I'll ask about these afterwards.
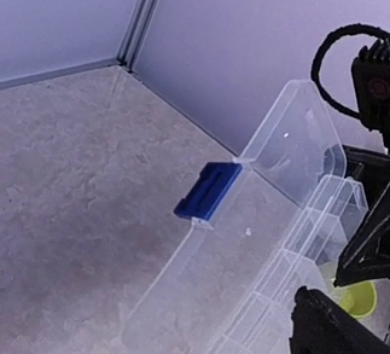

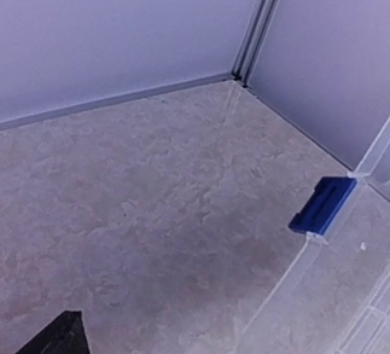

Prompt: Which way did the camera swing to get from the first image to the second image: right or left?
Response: left

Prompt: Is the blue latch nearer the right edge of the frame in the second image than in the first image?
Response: yes

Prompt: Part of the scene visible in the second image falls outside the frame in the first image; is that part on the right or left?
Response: left

